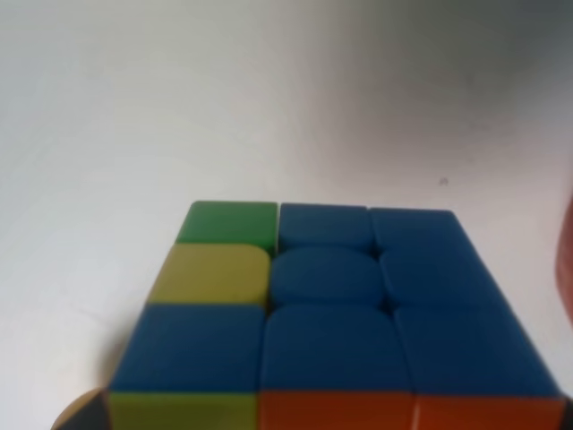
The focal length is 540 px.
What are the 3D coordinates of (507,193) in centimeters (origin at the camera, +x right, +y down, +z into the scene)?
(6.7, -0.6, 16.6)

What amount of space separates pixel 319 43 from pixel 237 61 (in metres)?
0.024

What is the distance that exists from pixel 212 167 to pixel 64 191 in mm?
50

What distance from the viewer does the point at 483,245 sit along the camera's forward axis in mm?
175

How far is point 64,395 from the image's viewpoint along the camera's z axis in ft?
0.728

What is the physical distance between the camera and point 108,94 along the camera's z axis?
164mm

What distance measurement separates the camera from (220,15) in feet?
0.495

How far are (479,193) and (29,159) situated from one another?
0.141 meters

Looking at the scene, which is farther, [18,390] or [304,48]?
[18,390]

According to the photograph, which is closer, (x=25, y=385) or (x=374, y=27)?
(x=374, y=27)

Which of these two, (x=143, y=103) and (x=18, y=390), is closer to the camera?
(x=143, y=103)

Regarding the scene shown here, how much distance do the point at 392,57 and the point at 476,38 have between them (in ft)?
0.075

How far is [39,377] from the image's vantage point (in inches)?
8.58

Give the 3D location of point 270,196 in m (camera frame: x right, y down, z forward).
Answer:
(-0.005, -0.005, 0.175)

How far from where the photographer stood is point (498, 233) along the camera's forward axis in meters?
0.172

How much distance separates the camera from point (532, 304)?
0.182 meters

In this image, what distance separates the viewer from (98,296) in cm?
19.7

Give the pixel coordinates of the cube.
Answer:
(330, 314)
